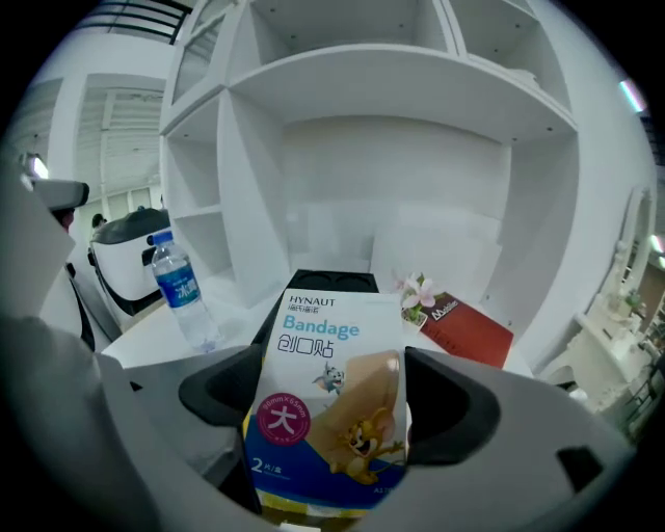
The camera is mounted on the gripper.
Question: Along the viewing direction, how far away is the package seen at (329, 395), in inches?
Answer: Roughly 3 in

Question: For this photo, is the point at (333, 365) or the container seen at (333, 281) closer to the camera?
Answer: The point at (333, 365)

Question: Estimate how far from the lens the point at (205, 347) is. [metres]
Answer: Roughly 0.23 m

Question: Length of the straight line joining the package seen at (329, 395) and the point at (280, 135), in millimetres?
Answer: Roughly 569 mm

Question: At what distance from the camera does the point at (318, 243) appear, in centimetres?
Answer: Roughly 58 cm

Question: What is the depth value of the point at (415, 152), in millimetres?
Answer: Roughly 367 mm

